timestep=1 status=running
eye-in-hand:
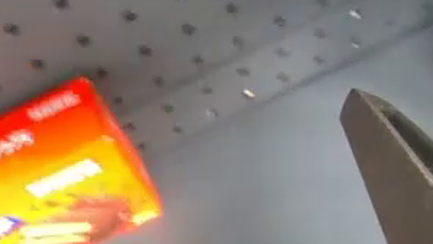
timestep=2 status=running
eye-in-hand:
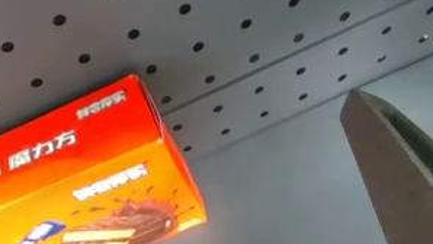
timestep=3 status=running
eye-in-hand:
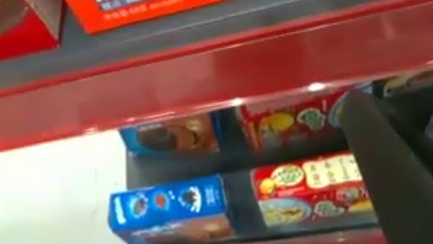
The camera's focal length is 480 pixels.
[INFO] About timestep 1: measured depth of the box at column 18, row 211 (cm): 21.7
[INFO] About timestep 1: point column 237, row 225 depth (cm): 28.2
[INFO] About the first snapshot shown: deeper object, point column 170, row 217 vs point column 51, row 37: point column 170, row 217
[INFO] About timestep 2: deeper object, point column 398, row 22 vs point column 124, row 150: point column 398, row 22
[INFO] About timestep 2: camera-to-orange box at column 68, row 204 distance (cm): 20.4
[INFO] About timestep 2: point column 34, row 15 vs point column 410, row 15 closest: point column 34, row 15
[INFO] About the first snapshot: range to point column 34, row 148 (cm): 20.7
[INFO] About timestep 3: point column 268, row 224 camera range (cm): 55.4
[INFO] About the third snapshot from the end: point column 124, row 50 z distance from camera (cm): 22.7
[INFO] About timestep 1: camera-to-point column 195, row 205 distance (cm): 29.0
